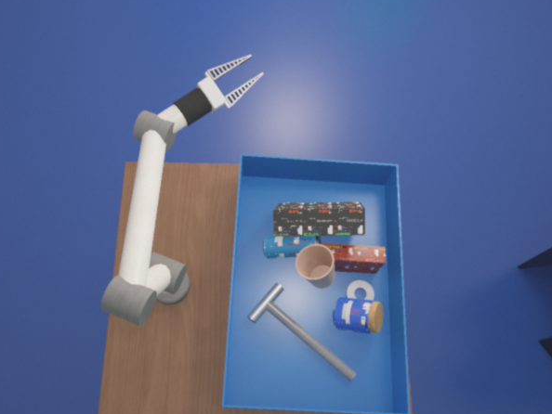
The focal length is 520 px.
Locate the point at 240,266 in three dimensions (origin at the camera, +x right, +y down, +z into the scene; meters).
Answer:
(-0.091, 0.153, 1.316)

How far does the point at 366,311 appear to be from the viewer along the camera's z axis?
1187mm

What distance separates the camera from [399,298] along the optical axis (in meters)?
1.221

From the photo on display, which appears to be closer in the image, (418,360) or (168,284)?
(168,284)

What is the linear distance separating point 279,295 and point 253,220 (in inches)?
8.33

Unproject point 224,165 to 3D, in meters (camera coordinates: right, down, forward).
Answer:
(-0.141, -0.113, 1.426)

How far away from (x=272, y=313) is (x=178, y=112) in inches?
20.79

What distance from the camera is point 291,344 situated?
1.250m

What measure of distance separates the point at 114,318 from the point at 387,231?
2.379 feet

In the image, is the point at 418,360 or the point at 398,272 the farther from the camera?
the point at 418,360

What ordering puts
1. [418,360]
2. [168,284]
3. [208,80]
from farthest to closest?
[418,360]
[208,80]
[168,284]

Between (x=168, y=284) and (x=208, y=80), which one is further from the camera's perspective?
(x=208, y=80)

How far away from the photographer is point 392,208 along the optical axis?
1.332m

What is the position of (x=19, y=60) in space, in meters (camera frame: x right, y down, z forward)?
(-1.122, -0.638, 2.273)

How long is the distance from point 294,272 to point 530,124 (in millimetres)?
1561

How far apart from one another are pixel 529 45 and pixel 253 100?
1347mm

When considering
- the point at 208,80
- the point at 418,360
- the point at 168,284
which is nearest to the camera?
the point at 168,284

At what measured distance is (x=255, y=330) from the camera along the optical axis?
1257 millimetres

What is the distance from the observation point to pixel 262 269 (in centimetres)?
131.7

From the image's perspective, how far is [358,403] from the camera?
1.208 metres

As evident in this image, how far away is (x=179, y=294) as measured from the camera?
4.090 feet

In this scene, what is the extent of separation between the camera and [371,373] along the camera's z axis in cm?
123.6

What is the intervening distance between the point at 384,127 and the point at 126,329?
57.64 inches
